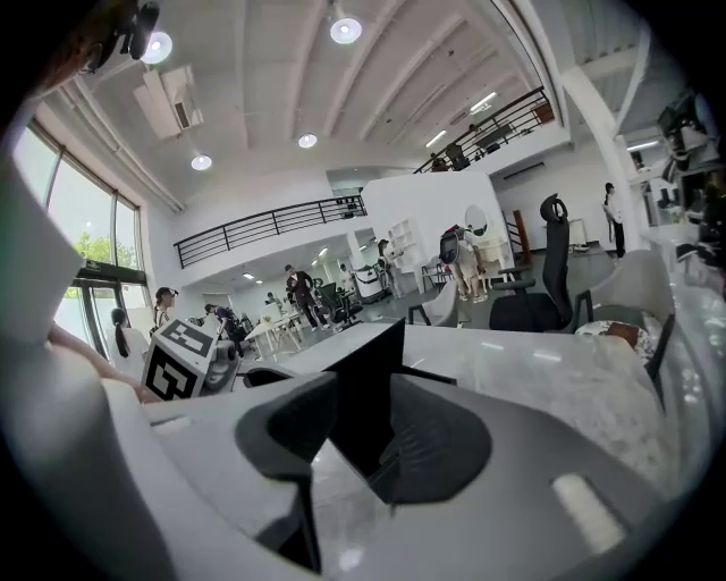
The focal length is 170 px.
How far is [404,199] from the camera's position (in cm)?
416.6

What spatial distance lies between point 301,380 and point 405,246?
4.72 m

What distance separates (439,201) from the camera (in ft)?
11.16

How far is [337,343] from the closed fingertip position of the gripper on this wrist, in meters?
0.79

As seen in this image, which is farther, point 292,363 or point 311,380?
point 292,363

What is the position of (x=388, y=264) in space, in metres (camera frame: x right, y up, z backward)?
(0.594, 0.592, -4.258)

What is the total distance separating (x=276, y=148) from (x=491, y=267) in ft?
23.43

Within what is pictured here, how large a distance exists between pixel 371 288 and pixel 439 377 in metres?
4.68

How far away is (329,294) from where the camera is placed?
3.33m

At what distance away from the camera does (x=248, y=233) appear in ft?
14.17

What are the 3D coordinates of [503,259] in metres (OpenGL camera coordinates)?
(2.288, 0.483, -2.363)

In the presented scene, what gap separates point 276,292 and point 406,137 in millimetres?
8627

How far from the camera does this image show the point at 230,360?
16.9 centimetres

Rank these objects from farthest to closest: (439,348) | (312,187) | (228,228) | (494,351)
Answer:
(312,187)
(228,228)
(439,348)
(494,351)

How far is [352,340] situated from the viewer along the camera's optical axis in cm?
82.4

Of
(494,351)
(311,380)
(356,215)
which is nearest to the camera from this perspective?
(311,380)

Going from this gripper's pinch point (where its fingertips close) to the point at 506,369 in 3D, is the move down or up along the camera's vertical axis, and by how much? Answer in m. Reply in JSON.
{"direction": "down", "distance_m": 0.140}

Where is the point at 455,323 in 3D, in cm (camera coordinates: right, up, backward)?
(55.3, -21.8, -96.4)

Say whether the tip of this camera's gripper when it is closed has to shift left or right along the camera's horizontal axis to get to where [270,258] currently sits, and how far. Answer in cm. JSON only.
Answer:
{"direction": "left", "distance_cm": 286.9}

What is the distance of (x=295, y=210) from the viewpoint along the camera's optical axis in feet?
15.98

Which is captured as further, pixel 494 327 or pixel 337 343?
pixel 494 327

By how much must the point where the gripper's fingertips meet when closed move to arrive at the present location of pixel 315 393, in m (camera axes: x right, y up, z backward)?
(-0.018, -0.001, 0.029)

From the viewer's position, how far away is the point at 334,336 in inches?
38.18

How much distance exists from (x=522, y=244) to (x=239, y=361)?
518.9 cm

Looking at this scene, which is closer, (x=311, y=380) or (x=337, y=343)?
(x=311, y=380)

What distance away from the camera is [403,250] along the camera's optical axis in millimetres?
4600

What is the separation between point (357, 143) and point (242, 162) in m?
4.40
